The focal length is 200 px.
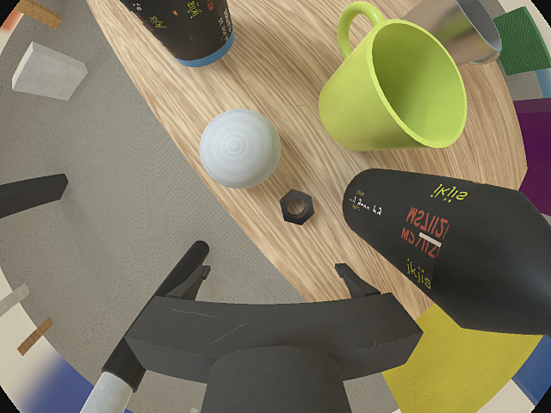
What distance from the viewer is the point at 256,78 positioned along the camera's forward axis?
0.498 ft

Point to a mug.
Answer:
[404, 82]

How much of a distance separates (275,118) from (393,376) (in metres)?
0.532

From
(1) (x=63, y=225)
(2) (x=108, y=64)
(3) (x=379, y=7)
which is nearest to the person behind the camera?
(3) (x=379, y=7)

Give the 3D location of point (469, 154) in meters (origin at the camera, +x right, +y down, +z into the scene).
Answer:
(0.254, -0.068, 0.175)

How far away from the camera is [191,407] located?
1399 mm

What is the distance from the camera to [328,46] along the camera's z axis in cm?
14.7

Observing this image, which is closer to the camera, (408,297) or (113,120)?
(408,297)

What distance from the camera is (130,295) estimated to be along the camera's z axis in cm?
101.4

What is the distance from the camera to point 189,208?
916 mm

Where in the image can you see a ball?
[239, 148]

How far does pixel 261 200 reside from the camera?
175mm

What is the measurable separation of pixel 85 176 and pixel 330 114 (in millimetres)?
1370

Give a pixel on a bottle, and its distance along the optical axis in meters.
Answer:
(460, 245), 0.053 meters

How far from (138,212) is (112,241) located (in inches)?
12.07

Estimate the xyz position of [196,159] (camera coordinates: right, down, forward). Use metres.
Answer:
(-0.068, -0.041, 0.165)

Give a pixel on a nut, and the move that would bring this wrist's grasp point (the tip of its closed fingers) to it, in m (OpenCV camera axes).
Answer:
(300, 215), offset (0.024, -0.039, 0.021)

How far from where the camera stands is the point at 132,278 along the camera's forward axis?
987 millimetres

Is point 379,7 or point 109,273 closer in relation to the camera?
point 379,7

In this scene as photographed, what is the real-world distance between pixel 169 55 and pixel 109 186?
1.087 m

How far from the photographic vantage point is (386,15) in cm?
13.5
